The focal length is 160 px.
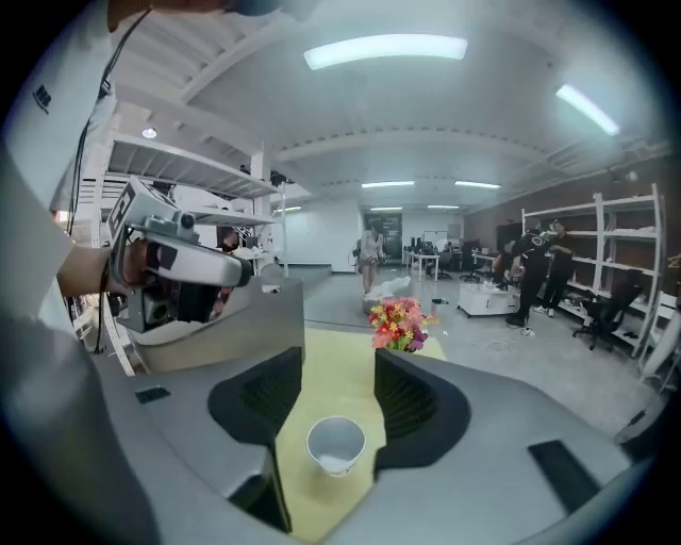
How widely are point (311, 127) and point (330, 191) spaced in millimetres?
2854

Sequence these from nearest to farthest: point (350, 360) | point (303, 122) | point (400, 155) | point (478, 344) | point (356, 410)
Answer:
point (356, 410)
point (350, 360)
point (478, 344)
point (303, 122)
point (400, 155)

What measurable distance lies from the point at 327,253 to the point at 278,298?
19.992ft

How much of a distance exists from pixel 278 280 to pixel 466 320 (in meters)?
2.802

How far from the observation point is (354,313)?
2652 millimetres

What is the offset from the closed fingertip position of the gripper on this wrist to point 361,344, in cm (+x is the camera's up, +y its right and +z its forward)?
(-19.4, 8.5, 40.2)

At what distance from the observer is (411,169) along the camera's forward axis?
341.6 centimetres

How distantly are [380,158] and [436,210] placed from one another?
3.570m

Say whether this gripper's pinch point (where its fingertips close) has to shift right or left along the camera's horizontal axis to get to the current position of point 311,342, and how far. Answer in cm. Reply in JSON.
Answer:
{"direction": "left", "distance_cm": 8.7}

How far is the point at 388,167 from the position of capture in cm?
343.1

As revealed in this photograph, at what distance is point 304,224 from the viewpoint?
6.297 meters

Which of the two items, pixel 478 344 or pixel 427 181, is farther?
pixel 427 181

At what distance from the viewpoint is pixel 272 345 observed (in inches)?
11.31

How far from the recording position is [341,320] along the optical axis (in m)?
2.392

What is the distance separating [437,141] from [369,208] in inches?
154.45

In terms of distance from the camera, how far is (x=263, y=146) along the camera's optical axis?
2.138m

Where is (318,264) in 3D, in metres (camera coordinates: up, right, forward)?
(0.261, -0.788, 6.499)

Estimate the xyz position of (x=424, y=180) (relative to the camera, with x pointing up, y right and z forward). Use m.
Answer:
(2.586, 2.456, 3.909)

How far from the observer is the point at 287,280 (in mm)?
451

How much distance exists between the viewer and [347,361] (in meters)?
0.430

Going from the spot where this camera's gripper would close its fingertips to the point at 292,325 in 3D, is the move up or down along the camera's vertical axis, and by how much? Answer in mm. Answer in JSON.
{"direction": "down", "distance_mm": 73}

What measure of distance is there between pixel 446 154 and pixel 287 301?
401.1cm

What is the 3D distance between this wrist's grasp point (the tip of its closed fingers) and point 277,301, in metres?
0.216

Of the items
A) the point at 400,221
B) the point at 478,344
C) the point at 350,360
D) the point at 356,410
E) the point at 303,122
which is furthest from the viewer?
the point at 400,221

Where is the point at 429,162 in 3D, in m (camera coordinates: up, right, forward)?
(2.452, 2.061, 2.929)

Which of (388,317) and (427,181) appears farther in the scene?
(427,181)

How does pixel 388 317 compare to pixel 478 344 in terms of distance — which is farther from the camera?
pixel 478 344
